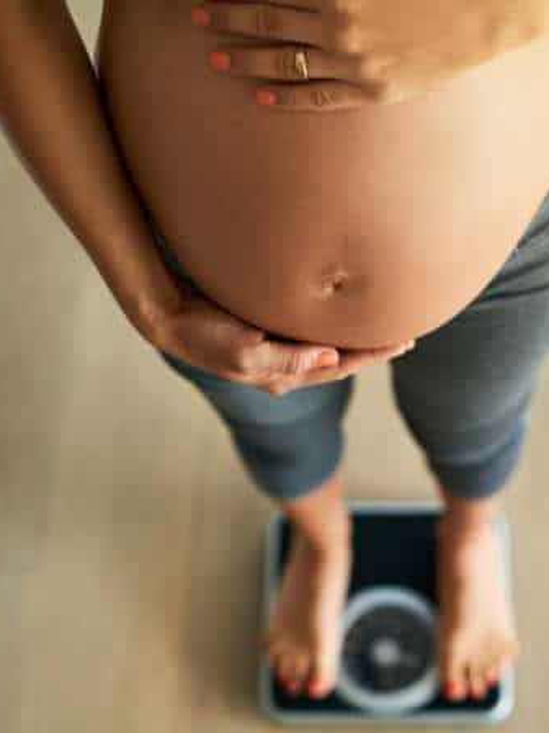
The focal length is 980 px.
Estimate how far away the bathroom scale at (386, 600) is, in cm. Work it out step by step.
Edge pixels: (259, 672), (514, 672)
Real span ≈ 28.7 cm
Span in pixels = 514 - 259 = 255 px
Depth = focal length · real span / span in pixels = 980 · 28.7 / 255 = 110.3 cm
